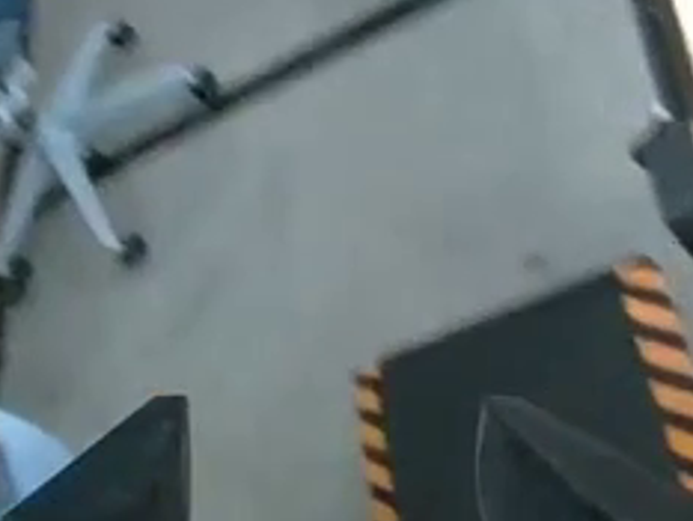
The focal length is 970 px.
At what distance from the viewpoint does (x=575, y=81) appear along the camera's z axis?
1552mm

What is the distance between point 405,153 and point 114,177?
2.528 feet

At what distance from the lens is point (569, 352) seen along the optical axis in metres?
1.34

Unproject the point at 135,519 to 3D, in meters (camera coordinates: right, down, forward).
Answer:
(-0.016, 0.020, 0.074)

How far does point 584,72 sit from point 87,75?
1.18 meters

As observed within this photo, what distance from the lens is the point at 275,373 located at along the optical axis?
1.66m

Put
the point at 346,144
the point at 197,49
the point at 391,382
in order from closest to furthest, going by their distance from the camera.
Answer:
the point at 391,382 → the point at 346,144 → the point at 197,49

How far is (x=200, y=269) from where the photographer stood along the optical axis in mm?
1867

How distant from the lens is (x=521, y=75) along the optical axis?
1.62 meters

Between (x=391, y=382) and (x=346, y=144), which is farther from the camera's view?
(x=346, y=144)

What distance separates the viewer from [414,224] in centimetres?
161.5

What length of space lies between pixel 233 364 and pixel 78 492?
166.4 cm

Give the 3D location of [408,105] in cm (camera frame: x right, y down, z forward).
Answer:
(10.6, -27.2, 173.1)

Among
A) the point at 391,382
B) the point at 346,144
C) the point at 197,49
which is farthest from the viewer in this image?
the point at 197,49

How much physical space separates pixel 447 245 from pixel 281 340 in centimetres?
33.9

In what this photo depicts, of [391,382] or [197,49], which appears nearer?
[391,382]

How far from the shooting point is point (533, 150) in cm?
154.5

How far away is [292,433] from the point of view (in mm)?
1590

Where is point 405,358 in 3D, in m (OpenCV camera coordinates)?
(0.086, 0.148, 1.485)

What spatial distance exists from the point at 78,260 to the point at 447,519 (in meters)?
1.11

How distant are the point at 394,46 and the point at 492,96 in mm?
266

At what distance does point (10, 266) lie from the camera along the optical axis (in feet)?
7.09
